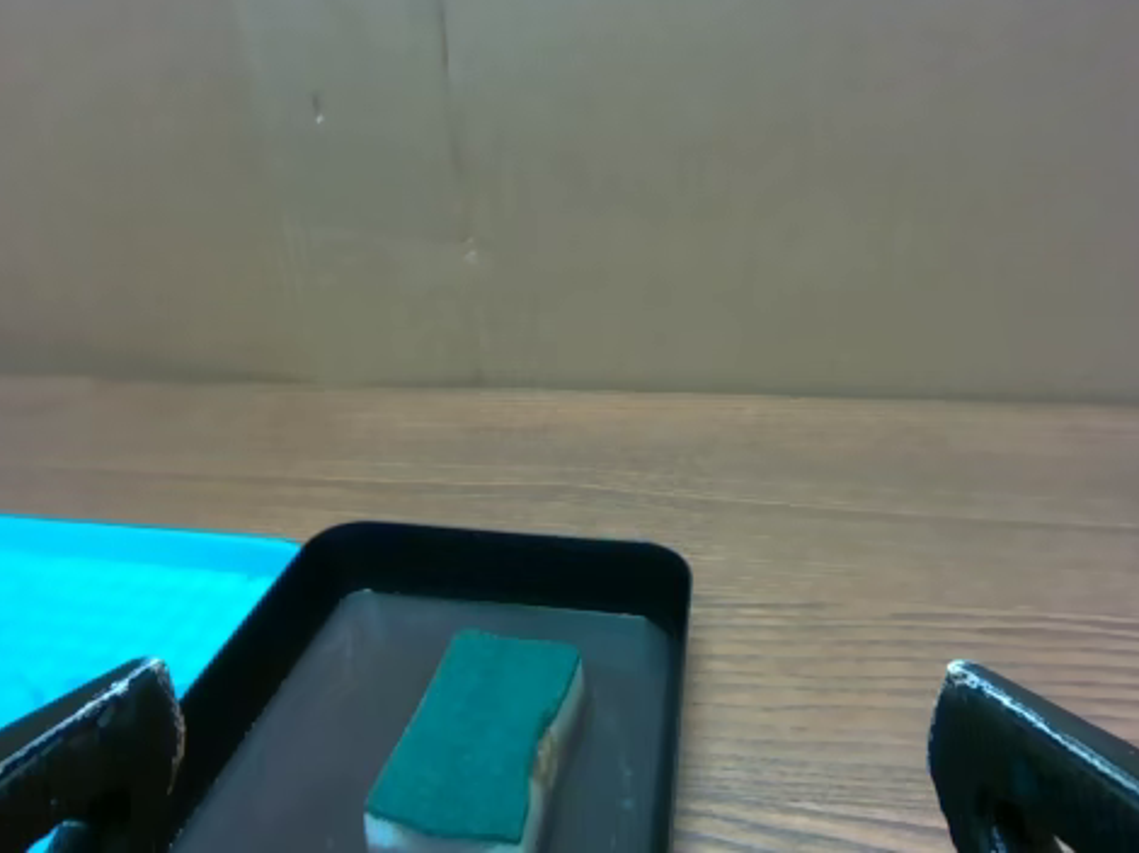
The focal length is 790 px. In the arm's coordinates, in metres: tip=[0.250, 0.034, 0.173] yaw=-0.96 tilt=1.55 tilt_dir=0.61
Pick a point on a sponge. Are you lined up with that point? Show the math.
Sponge: pixel (468, 779)
Spot straight below the gripper: below the picture
Error right in the picture ≈ -0.035 m
Error up in the picture ≈ 0.116 m
Picture right, in the arm's axes = (cos(yaw), sin(yaw)) = (cos(-0.96), sin(-0.96)) = (0.574, -0.819)
Picture up, in the arm's axes = (-sin(yaw), cos(yaw)) = (0.819, 0.574)
Move = error right * picture right + error up * picture up = -0.035 * (0.574, -0.819) + 0.116 * (0.819, 0.574) = (0.075, 0.095) m
New position = tip + move = (0.250, 0.034) + (0.075, 0.095) = (0.325, 0.129) m
Length of the move = sqrt(0.075^2 + 0.095^2) = 0.121 m
Lined up (within 0.02 m)? 0.121 >= 0.02, so no
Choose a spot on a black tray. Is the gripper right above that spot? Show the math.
Black tray: pixel (301, 699)
Spot straight below the gripper: below the picture
Error right in the picture ≈ -0.119 m
Error up in the picture ≈ 0.184 m
Picture right, in the arm's axes = (cos(yaw), sin(yaw)) = (cos(-0.96), sin(-0.96)) = (0.574, -0.819)
Picture up, in the arm's axes = (-sin(yaw), cos(yaw)) = (0.819, 0.574)
Move = error right * picture right + error up * picture up = -0.119 * (0.574, -0.819) + 0.184 * (0.819, 0.574) = (0.082, 0.203) m
New position = tip + move = (0.250, 0.034) + (0.082, 0.203) = (0.332, 0.237) m
Length of the move = sqrt(0.082^2 + 0.203^2) = 0.219 m
Lined up (within 0.02 m)? 0.219 >= 0.02, so no
